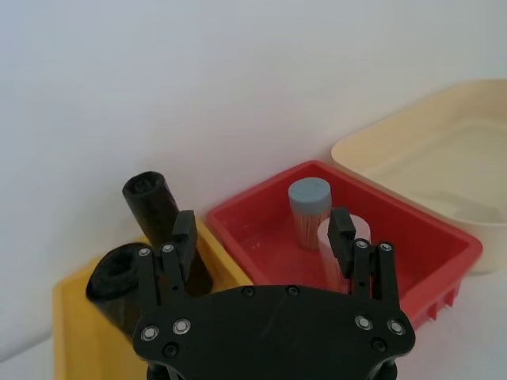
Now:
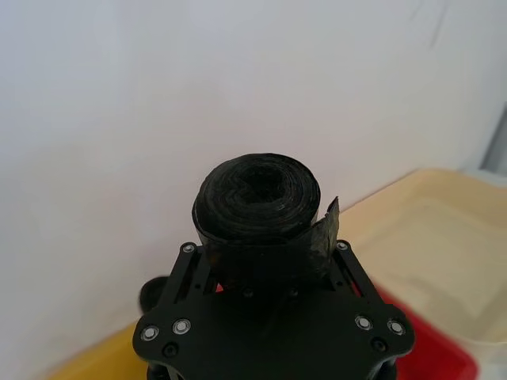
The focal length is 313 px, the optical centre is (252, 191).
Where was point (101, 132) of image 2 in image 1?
[73, 44]
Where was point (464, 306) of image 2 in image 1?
[499, 215]
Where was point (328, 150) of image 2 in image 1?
[318, 62]
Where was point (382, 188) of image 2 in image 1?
[403, 109]
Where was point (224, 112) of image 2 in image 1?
[187, 22]
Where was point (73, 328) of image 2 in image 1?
[93, 233]
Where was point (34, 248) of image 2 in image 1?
[44, 154]
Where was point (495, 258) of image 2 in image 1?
out of view
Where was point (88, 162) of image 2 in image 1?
[70, 73]
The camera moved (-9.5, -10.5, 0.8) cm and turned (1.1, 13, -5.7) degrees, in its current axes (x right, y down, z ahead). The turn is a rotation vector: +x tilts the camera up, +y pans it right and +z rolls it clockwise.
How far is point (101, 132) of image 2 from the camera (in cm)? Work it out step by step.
In image 1: (73, 44)
Lens distortion: small
Without the rotation = (73, 44) rotated by (-1.1, -13, 5.7) degrees = (-15, 3)
Disparity in y = 3 - 132 = -129 px
Pixels from centre = 3 - 191 = -188 px
Depth = (focal length · move down - pixels from centre · move ahead) / disparity = (313 · (-10.5) - (-188) · 0.8) / (-129) = (-3286.5 - (-150.4)) / (-129) = -3136.1 / (-129) = 24.3 cm
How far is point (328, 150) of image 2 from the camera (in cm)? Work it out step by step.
In image 1: (318, 62)
Lens distortion: small
Without the rotation = (318, 62) rotated by (-1.1, -13, 5.7) degrees = (258, 76)
Disparity in y = 76 - 150 = -74 px
Pixels from centre = 76 - 191 = -115 px
Depth = (focal length · move down - pixels from centre · move ahead) / disparity = (313 · (-10.5) - (-115) · 0.8) / (-74) = (-3286.5 - (-92)) / (-74) = -3194.5 / (-74) = 43.2 cm
